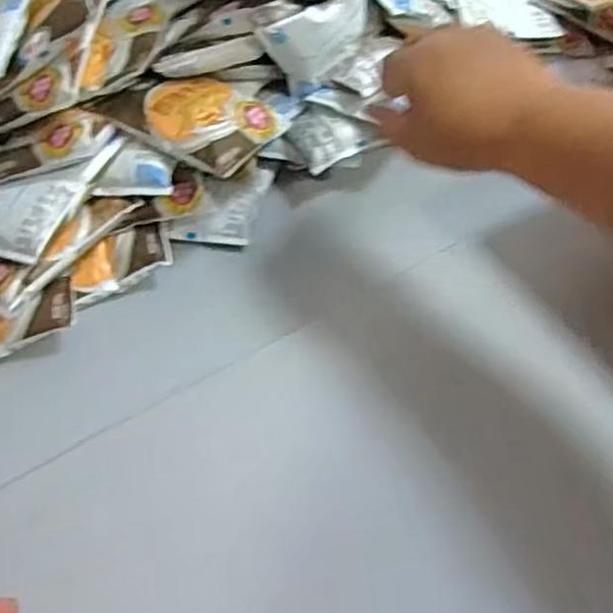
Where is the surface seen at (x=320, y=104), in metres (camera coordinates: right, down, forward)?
(0.012, -0.175, 0.607)

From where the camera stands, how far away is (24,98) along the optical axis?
20.03 inches

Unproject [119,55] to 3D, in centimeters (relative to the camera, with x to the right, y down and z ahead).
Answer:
(-14.3, -19.2, 53.1)

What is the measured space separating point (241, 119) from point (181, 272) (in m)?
0.13

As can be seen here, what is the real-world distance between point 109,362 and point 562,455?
0.33 meters

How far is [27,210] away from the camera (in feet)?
1.69

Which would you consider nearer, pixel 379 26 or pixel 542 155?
pixel 542 155

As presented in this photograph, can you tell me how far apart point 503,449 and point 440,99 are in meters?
0.20

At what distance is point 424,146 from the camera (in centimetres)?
41.0

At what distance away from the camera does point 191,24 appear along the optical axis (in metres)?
0.54

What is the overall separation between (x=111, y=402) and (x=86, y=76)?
248mm

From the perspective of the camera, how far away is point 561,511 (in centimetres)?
39.9

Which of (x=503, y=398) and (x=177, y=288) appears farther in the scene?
(x=177, y=288)

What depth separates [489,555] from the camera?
39.7 cm

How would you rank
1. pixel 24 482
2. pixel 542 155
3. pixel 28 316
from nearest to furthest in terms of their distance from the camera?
pixel 542 155, pixel 24 482, pixel 28 316

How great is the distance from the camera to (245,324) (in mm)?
566

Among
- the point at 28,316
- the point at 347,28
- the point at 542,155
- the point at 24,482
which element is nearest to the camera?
the point at 542,155

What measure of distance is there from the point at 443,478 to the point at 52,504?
22.7 centimetres

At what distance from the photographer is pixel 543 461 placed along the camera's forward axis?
41.7cm

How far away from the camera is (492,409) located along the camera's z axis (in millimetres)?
448

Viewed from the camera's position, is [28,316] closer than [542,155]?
No

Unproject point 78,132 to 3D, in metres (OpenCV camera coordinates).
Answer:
(-0.167, -0.128, 0.514)
